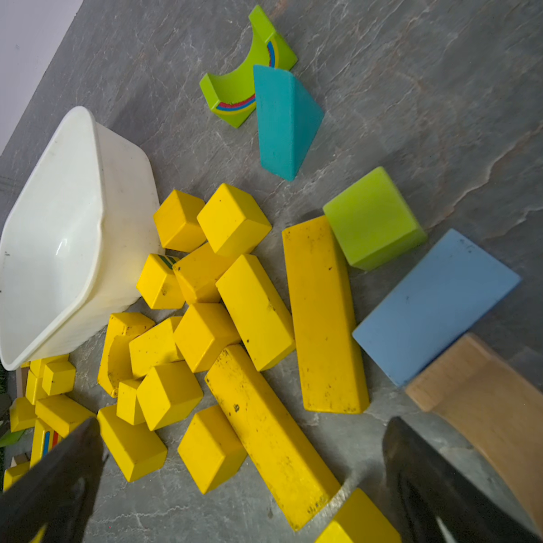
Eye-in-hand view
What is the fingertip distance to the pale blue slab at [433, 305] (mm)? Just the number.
91
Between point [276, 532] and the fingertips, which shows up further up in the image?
the fingertips
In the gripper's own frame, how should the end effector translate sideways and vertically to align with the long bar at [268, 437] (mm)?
15 to the right, then 67 down
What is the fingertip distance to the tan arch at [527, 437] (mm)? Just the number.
101
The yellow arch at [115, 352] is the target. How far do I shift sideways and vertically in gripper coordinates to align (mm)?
107 to the left, then 90 down
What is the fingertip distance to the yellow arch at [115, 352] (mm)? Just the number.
195
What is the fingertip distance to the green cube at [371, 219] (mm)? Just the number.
95
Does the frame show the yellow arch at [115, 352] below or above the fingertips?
above
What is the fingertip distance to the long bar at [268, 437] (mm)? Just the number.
84
